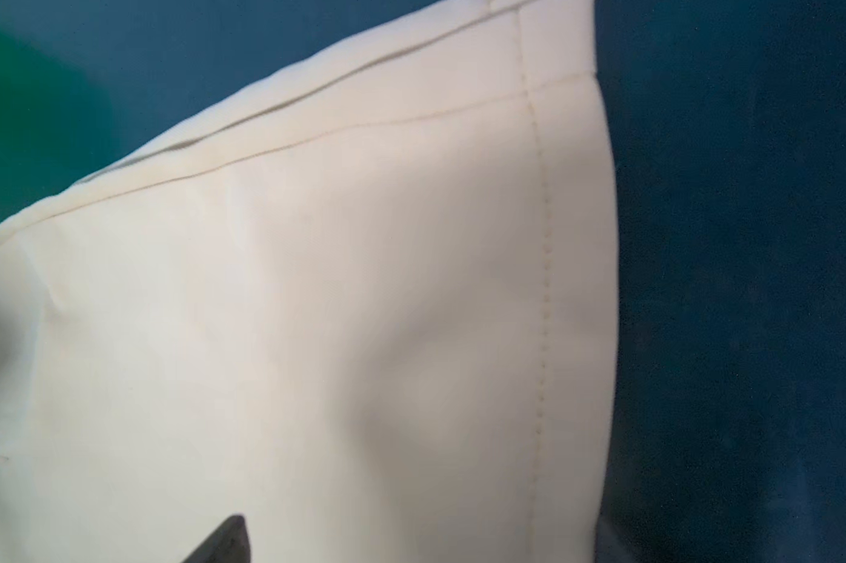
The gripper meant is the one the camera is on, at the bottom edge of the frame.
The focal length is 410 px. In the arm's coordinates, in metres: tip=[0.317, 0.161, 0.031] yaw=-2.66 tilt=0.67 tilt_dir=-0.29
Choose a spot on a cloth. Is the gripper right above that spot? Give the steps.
Cloth: pixel (296, 325)
Going straight down, the gripper lands at: (445, 499)
Offset right in the picture ≈ -0.046 m
Offset up in the picture ≈ 0.044 m
Picture right, in the arm's axes = (cos(yaw), sin(yaw)) = (cos(-2.66), sin(-2.66)) = (-0.886, -0.463)
Picture up, in the arm's axes = (-sin(yaw), cos(yaw)) = (0.463, -0.886)
Move = offset right · picture right + offset up · picture up = -0.046 · (-0.886, -0.463) + 0.044 · (0.463, -0.886) = (0.061, -0.018) m
Target = tip + move = (0.317, 0.161) + (0.061, -0.018) = (0.378, 0.143) m
Distance to move = √(0.061² + (-0.018)²) = 0.064 m
Lined up (within 0.02 m)? 0.064 ≥ 0.02, so no
